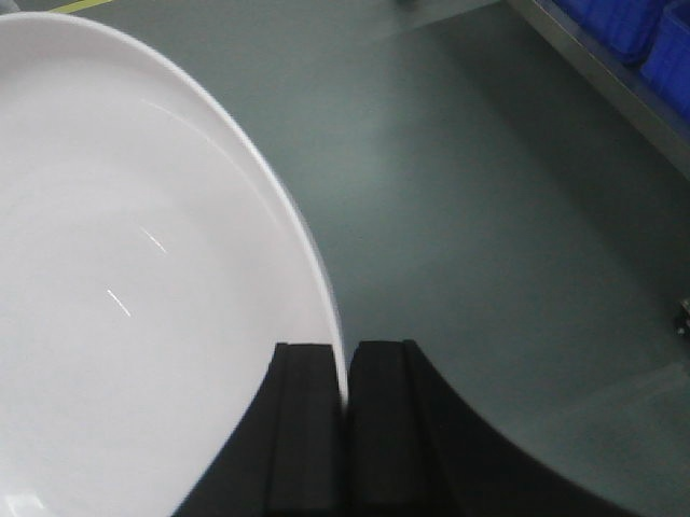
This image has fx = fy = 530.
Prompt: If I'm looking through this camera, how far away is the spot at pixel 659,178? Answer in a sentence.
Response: The distance between the lens and the spot at pixel 659,178 is 143.5 centimeters.

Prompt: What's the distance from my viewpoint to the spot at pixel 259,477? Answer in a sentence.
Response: Looking through the camera, the spot at pixel 259,477 is about 7.0 centimeters away.

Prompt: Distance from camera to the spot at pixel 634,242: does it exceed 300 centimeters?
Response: Nope

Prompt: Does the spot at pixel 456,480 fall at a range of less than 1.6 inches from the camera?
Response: Nope

